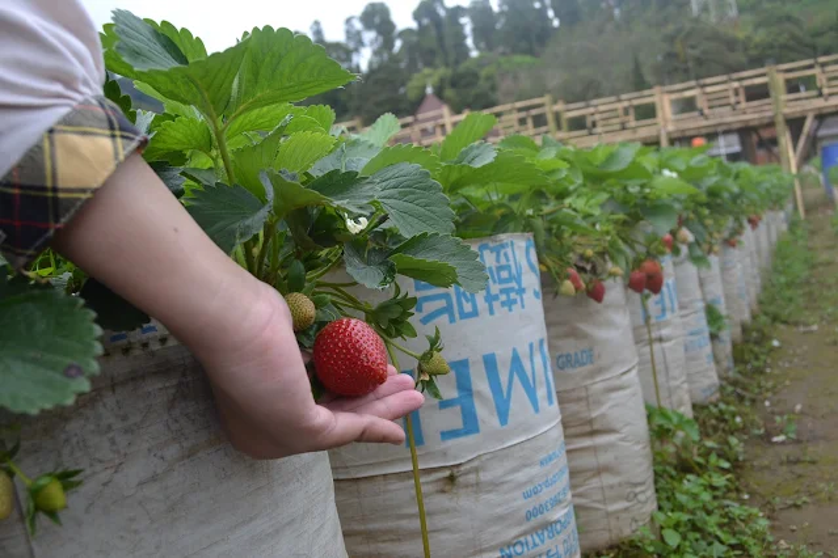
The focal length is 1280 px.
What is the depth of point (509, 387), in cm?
103.0
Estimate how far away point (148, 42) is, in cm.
70.4
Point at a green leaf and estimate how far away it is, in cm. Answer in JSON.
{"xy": [172, 66], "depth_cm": 70.4}
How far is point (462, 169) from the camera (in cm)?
99.6
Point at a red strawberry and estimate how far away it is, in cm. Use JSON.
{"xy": [350, 358], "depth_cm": 73.6}
